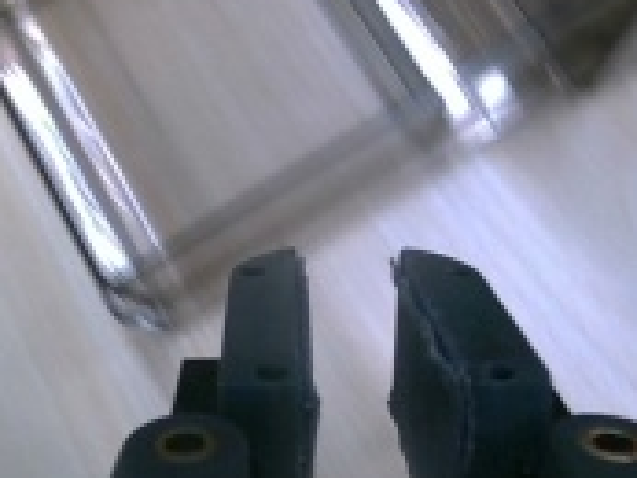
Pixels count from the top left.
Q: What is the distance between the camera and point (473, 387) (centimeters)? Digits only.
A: 7.5
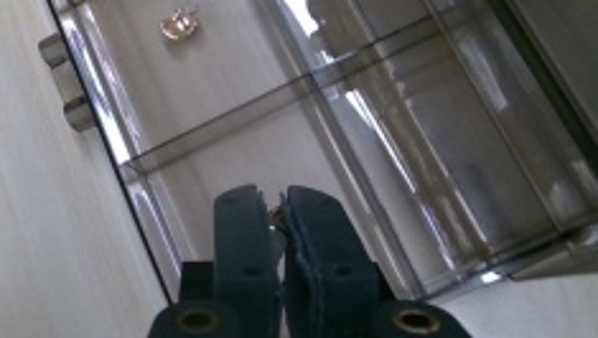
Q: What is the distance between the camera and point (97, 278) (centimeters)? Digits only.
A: 17.7
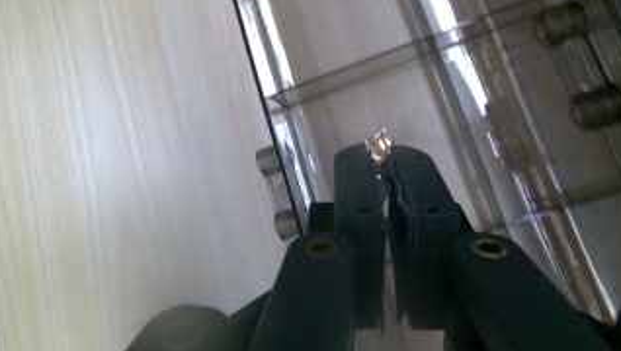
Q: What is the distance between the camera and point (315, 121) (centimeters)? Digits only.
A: 17.6
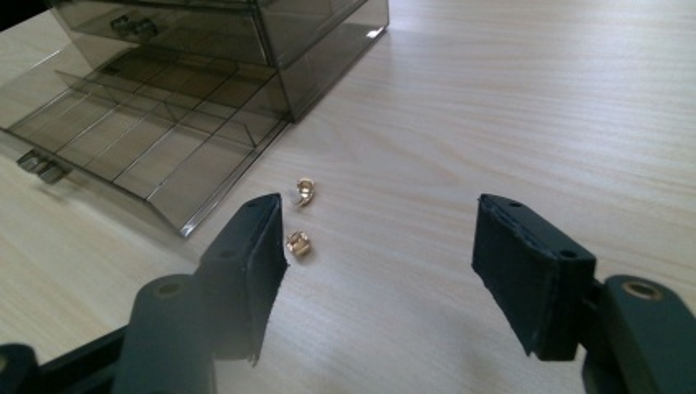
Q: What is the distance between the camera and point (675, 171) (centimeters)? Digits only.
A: 15.8
